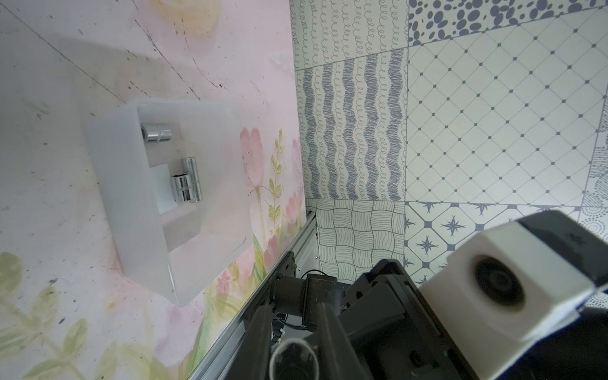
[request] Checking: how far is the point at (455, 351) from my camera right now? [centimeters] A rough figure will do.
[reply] 13 centimeters
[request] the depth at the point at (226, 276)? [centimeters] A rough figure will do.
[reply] 33 centimeters
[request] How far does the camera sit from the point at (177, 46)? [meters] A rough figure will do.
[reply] 0.25 meters
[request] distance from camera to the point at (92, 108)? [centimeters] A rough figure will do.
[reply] 17 centimeters
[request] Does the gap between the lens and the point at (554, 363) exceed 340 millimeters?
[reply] no
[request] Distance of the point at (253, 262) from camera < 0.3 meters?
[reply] no
